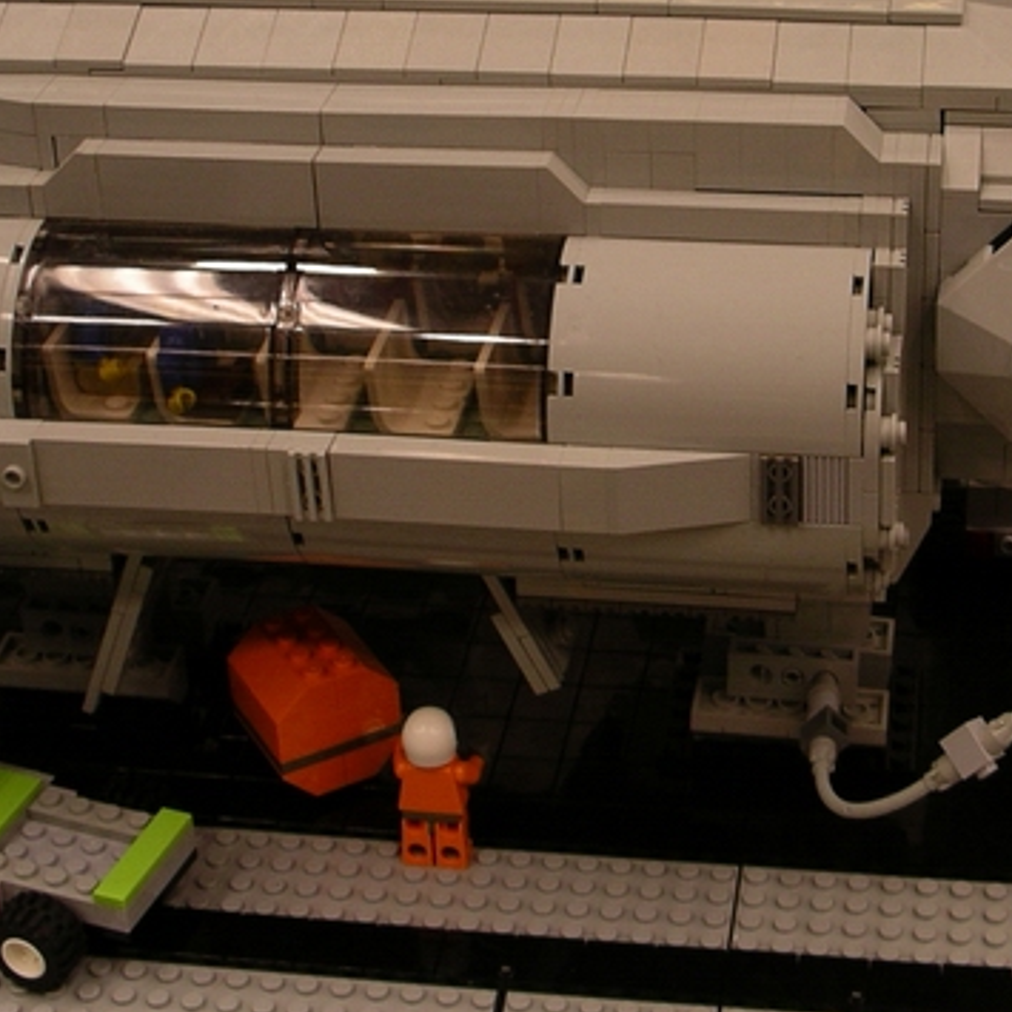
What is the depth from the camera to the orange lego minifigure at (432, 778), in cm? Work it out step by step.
Edge pixels: (441, 707), (428, 867)
Actual span parallel to the image plane ≈ 3.8 cm
Span in the image = √((441 − 428)² + (867 − 707)²) = 161 px
Focal length ≈ 2440 px
Depth = focal length × actual span ÷ span in the image = 2440 × 3.8 ÷ 161 = 57.6 cm
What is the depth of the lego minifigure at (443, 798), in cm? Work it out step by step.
Edge pixels: (441, 708), (427, 867)
Actual span parallel to the image plane ≈ 3.7 cm
Span in the image = √((441 − 427)² + (867 − 708)²) = 160 px
Depth = focal length × actual span ÷ span in the image = 2440 × 3.7 ÷ 160 = 56.4 cm
